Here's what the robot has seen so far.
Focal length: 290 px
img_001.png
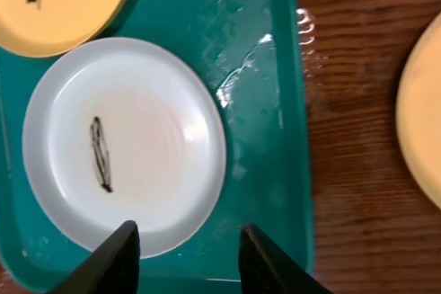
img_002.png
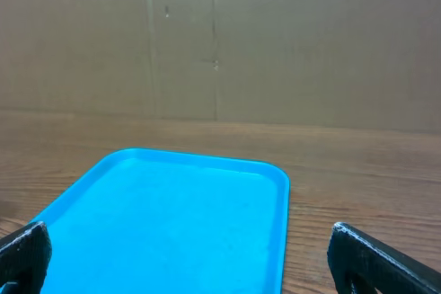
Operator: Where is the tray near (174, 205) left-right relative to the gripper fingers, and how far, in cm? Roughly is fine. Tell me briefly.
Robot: Roughly 2 centimeters left for the tray near (174, 205).
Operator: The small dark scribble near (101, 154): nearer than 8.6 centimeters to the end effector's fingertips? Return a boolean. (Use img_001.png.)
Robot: False
